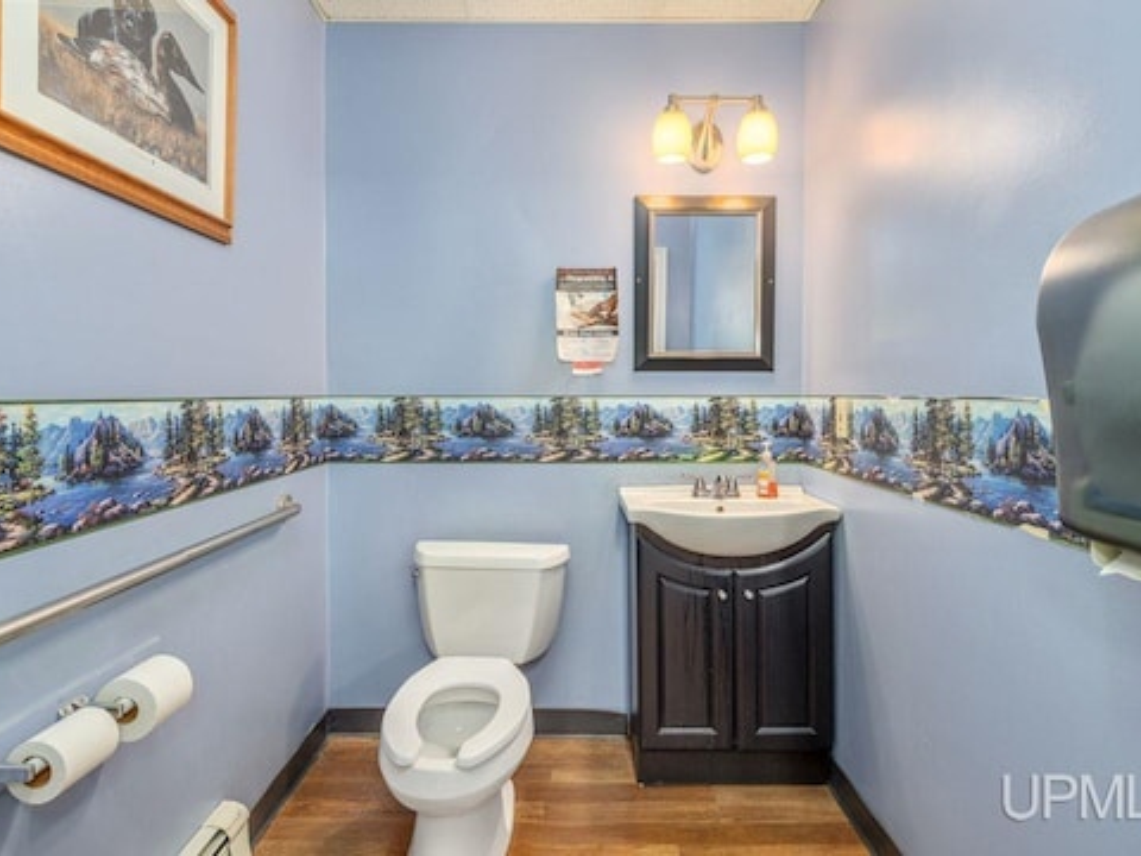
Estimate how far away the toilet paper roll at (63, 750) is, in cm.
86.7
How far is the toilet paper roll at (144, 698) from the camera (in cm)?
104.0
